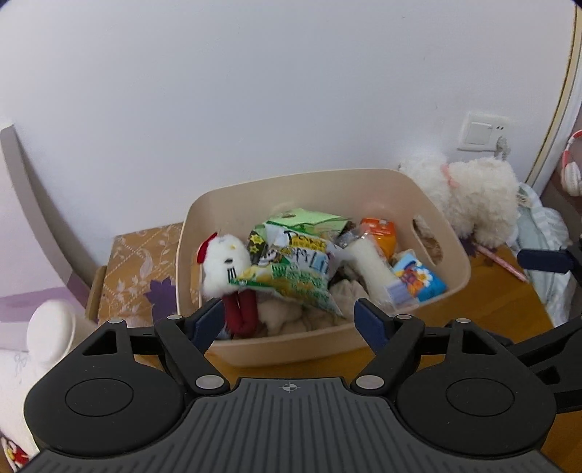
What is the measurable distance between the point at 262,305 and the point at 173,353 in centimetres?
16.6

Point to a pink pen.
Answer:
(502, 261)

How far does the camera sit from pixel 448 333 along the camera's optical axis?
7.6 centimetres

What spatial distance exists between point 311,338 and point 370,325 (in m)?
0.089

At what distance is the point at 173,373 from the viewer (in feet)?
0.209

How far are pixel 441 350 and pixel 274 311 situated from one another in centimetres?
17.4

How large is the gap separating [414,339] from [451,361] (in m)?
0.019

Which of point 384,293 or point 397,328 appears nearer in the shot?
point 397,328

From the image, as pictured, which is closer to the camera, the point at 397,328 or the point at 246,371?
the point at 397,328

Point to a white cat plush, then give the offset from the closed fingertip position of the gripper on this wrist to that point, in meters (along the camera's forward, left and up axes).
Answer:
[224, 261], offset (0.094, 0.067, 0.017)

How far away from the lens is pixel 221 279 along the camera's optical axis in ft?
0.704

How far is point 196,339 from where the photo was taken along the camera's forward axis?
0.089 meters

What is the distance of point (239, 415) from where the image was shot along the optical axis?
43 millimetres

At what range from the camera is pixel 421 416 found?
37 millimetres

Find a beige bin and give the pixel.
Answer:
[327,181]

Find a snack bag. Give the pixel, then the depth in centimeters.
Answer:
(295, 277), 19.8 centimeters

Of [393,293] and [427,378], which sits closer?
[427,378]

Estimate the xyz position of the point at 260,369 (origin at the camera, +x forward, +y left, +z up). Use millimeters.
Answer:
(238, 35, -149)

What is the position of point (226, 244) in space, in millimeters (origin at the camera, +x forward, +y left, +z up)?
(238, 69, 0)

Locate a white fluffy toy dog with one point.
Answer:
(469, 196)

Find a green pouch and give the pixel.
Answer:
[306,218]

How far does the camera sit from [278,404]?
0.048 m

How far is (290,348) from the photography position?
194 millimetres
